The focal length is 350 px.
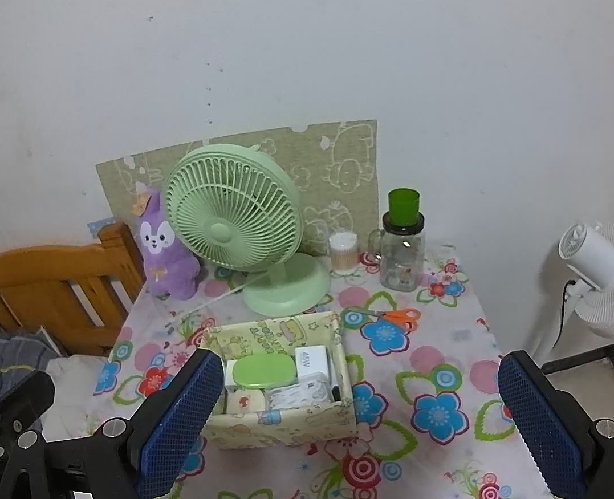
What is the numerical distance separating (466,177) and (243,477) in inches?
26.06

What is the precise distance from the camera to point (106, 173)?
66.8 cm

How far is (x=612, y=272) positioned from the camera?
1.743 feet

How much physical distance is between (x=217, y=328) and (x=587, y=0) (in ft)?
2.953

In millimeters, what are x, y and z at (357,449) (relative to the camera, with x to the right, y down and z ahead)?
(59, 262, 405)

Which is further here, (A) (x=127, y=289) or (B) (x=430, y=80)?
(A) (x=127, y=289)

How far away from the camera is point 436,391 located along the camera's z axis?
45.2 cm

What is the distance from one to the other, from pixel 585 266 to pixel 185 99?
2.825ft

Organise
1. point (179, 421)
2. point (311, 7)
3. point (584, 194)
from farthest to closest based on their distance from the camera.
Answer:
point (584, 194) > point (311, 7) > point (179, 421)

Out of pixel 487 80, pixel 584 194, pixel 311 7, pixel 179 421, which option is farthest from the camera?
pixel 584 194

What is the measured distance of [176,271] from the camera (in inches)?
26.58

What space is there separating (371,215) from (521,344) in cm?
72.0

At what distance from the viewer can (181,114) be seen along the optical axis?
601mm

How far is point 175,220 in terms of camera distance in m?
0.500

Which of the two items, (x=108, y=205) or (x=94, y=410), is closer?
(x=94, y=410)

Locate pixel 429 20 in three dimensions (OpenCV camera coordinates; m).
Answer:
(0.192, -0.394, 0.480)

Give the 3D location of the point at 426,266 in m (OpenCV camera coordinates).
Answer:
(0.239, 0.035, 0.680)

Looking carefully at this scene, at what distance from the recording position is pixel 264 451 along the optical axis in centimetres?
42.0

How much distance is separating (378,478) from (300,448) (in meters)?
0.112

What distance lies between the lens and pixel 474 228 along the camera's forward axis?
2.358 ft

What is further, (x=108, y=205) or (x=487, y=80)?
(x=108, y=205)

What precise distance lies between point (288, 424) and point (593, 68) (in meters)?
0.845

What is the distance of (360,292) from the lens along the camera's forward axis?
650mm
